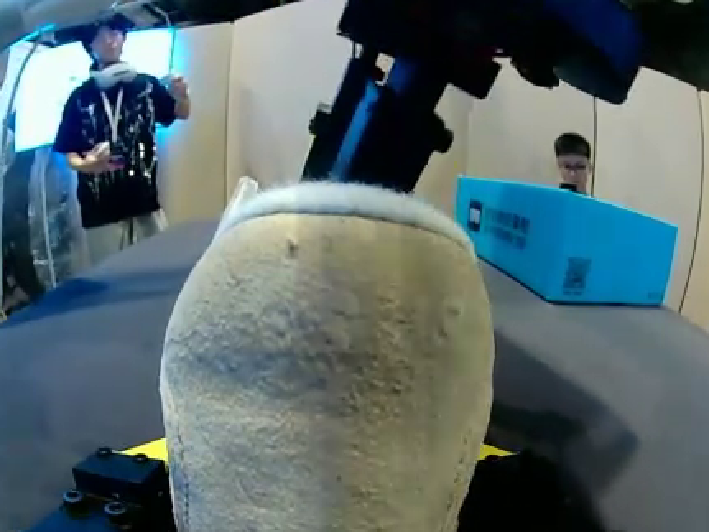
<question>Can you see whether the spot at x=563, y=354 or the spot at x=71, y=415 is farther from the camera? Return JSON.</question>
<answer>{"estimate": "spot at x=563, y=354"}</answer>
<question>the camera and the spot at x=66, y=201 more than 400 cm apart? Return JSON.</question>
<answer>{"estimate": false}</answer>
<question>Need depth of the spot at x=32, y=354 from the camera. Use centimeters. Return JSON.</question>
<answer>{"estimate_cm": 18.3}</answer>
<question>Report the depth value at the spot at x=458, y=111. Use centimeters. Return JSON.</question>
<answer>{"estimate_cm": 171.3}</answer>
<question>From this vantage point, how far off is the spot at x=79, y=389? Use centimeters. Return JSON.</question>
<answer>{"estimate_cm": 16.1}</answer>
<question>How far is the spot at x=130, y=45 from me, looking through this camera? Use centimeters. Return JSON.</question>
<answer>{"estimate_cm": 139.1}</answer>
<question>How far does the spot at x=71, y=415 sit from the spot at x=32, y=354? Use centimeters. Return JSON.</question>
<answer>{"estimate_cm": 10.9}</answer>
